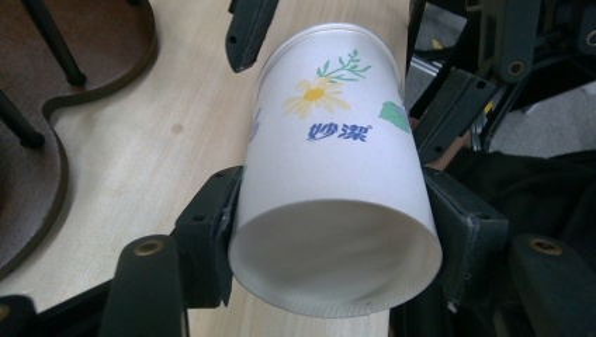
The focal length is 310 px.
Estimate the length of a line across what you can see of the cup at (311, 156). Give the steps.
True span ≈ 9.3 cm
Edge pixels: (285, 41), (349, 316)
Apparent span = √((349 − 285)² + (316 − 41)²) = 282 px
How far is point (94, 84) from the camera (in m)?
0.157
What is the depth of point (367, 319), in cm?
17.4
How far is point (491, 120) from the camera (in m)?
1.194
